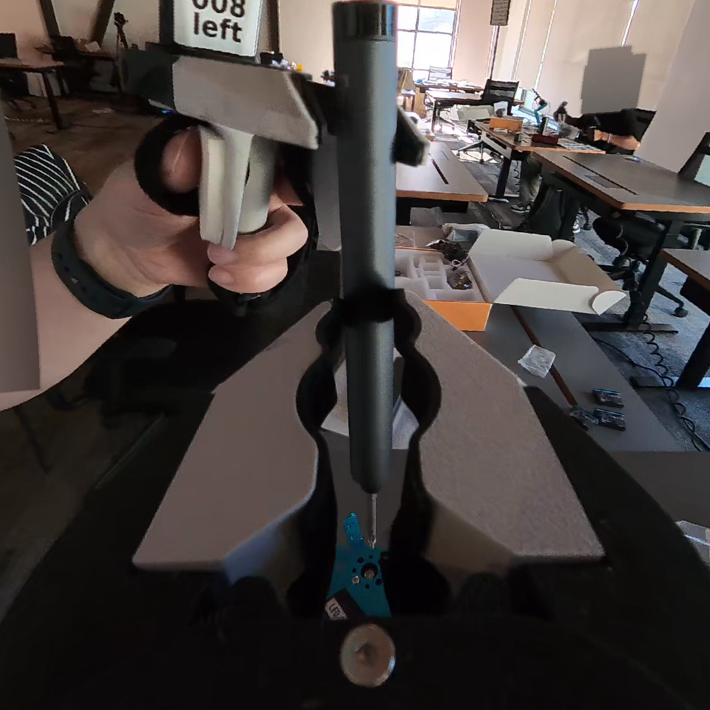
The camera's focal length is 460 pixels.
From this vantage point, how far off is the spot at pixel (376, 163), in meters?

Roughly 0.115 m.

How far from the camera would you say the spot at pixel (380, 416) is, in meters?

0.150 m, roughly.

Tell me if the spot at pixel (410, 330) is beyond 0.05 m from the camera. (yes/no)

Yes

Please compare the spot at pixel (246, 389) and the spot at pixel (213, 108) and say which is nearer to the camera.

The spot at pixel (246, 389), I think.

